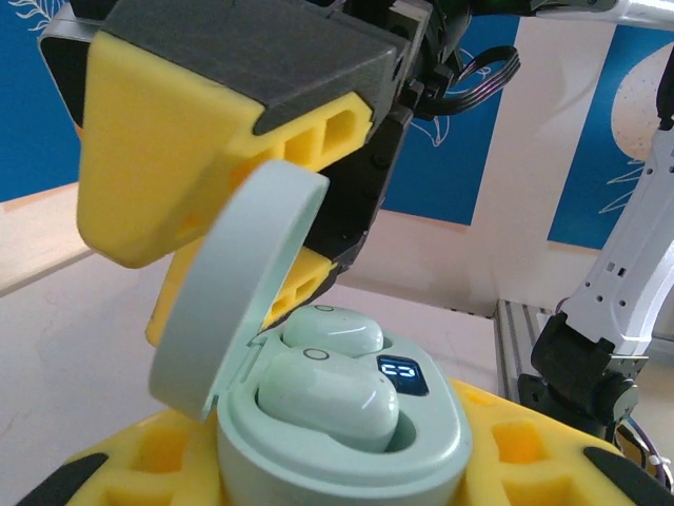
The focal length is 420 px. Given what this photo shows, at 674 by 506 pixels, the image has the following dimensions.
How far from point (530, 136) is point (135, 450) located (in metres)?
0.68

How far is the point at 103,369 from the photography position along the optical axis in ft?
1.60

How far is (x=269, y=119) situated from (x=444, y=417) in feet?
0.20

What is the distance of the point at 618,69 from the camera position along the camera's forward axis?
56.9 cm

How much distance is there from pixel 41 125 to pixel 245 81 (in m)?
0.73

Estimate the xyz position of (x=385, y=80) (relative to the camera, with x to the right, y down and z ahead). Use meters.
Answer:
(0.010, -0.037, 0.089)

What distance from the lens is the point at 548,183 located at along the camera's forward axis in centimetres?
64.8

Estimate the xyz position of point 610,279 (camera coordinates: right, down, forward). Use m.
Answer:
(0.241, 0.024, 0.363)

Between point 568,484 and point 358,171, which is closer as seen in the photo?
point 568,484

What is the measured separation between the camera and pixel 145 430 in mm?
76

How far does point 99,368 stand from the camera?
19.20 inches

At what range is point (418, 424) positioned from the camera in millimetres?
70

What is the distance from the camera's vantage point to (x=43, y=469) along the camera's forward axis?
368 millimetres

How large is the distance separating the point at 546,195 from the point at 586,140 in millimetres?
96

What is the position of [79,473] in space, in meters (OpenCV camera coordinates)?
(-0.040, 0.035, 0.064)

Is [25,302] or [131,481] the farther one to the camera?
[25,302]

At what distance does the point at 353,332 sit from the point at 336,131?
45mm

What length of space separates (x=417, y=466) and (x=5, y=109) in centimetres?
74.3

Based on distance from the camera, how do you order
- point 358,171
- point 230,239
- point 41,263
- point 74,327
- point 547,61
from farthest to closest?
point 41,263, point 547,61, point 74,327, point 358,171, point 230,239

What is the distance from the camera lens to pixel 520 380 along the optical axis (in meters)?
0.53

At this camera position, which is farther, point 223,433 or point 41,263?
point 41,263

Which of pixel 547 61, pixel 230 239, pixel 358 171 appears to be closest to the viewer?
pixel 230 239

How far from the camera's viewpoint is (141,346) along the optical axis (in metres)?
0.53
